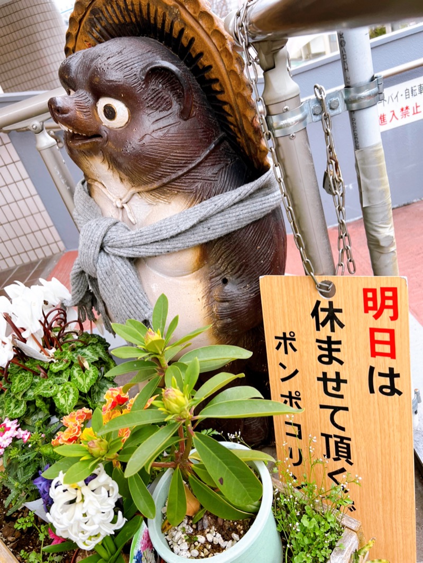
1. For this image, determine the depth of the metal chain located at (336, 188). Give it in centimetres.
87.9 cm
2. Could you estimate how much farther the gray knitted scarf located at (161, 237) is from the camera than the green leafy plant located at (175, 428), in centimetres?
28.2 cm
3. Estimate depth: the white taped pipe. Give it in centimetres.
97.7 cm
4. Could you work out the distance between the metal chain located at (336, 188) and the white taped pipe located at (370, 156), in centimetres?
14.7 cm
5. Estimate the distance between the camera and the spot at pixel (118, 448). Give it in centimetres.
84.2 cm
6. which one closer to camera, the spot at pixel (407, 483) or the spot at pixel (183, 69)?
the spot at pixel (407, 483)
7. camera to the spot at pixel (220, 93) distance pls
Give it in centimetres.
107.4 cm
